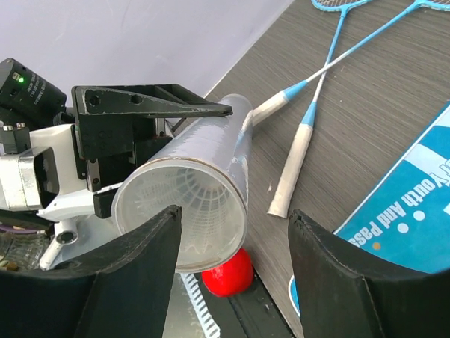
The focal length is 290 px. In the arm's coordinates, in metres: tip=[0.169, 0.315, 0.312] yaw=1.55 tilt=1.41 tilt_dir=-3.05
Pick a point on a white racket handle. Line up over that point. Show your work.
White racket handle: pixel (279, 204)
Going straight down, the gripper lands at: (234, 214)
Offset right in the picture ~ -0.101 m (measured parallel to the ground, though from here the point appears right of the landing spot)
Offset up in the picture ~ 0.127 m
Picture right, in the arm's axes = (cos(yaw), sin(yaw)) = (cos(1.55), sin(1.55)) = (0.021, 1.000)
Picture up, in the arm's axes = (-sin(yaw), cos(yaw)) = (-1.000, 0.021)
Move = offset right * picture right + offset up * picture up = -0.101 * (0.021, 1.000) + 0.127 * (-1.000, 0.021) = (-0.129, -0.098) m
Target = tip + move = (0.169, 0.315) + (-0.129, -0.098) = (0.040, 0.217) m
Length of the move = sqrt((-0.129)**2 + (-0.098)**2) = 0.162 m
Lined up already (within 0.02 m)? 0.162 >= 0.02, so no
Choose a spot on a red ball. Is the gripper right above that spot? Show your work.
Red ball: pixel (230, 279)
Going straight down, the gripper lands at: (234, 214)
Offset right in the picture ~ -0.167 m
Offset up in the picture ~ 0.017 m (measured parallel to the ground, though from here the point appears below the landing spot)
Picture right, in the arm's axes = (cos(yaw), sin(yaw)) = (cos(1.55), sin(1.55)) = (0.021, 1.000)
Picture up, in the arm's axes = (-sin(yaw), cos(yaw)) = (-1.000, 0.021)
Move = offset right * picture right + offset up * picture up = -0.167 * (0.021, 1.000) + 0.017 * (-1.000, 0.021) = (-0.021, -0.167) m
Target = tip + move = (0.169, 0.315) + (-0.021, -0.167) = (0.148, 0.148) m
Length of the move = sqrt((-0.021)**2 + (-0.167)**2) = 0.168 m
Lined up (within 0.02 m)? 0.168 >= 0.02, so no
